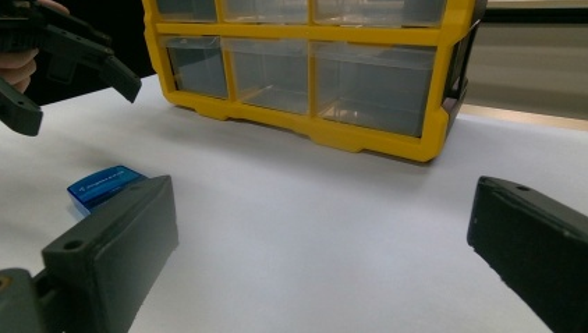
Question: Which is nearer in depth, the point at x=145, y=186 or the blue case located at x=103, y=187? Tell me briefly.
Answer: The point at x=145, y=186.

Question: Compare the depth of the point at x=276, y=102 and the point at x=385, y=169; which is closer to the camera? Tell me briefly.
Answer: The point at x=385, y=169, by the look of it.

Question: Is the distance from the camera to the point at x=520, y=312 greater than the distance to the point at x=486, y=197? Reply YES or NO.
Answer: YES

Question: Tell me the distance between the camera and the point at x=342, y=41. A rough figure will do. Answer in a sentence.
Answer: Its depth is about 28 cm.

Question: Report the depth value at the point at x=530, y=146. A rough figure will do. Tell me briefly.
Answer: Roughly 31 cm from the viewpoint.

